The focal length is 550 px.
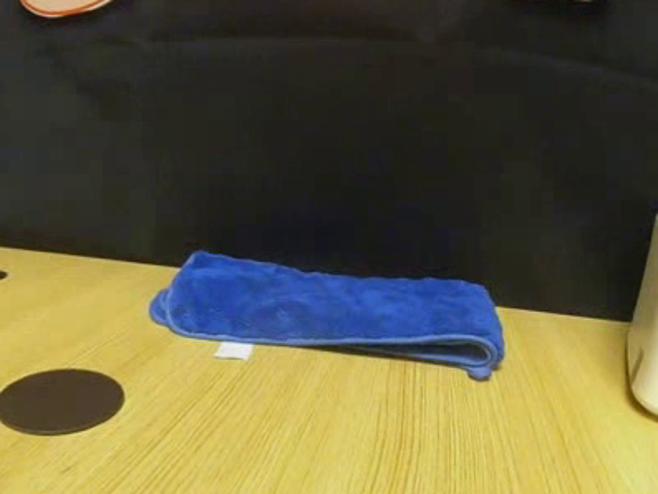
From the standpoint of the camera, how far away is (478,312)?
20.22 inches

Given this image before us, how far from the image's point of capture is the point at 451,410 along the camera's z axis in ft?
1.224

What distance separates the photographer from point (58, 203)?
68.6cm

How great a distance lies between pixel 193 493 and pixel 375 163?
42.1 cm

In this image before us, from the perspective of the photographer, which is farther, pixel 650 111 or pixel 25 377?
pixel 650 111

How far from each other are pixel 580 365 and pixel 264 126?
0.440m

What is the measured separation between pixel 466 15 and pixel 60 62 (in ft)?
1.663

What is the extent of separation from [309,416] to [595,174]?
0.401m

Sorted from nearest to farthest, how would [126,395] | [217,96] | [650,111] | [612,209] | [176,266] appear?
[126,395], [650,111], [612,209], [217,96], [176,266]

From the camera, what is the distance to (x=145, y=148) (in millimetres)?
622

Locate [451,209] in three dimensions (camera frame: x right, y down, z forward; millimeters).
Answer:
(132, -47, 562)

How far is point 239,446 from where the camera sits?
0.311 m

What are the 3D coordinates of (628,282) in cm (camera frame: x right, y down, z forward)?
(34.4, 3.7, 53.7)

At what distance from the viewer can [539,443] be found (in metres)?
0.323

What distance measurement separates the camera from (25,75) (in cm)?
62.3

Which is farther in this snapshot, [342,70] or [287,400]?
[342,70]

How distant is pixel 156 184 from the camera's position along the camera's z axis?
64.0 cm

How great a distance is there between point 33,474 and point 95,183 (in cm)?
49.6

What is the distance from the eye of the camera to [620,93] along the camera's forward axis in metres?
0.466

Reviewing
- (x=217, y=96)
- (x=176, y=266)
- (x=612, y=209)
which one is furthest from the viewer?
(x=176, y=266)

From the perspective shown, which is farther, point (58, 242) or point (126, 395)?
point (58, 242)

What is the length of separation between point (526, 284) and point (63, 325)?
503 millimetres

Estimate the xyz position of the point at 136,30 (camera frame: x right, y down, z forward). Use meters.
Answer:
(-0.230, -0.307, 0.570)
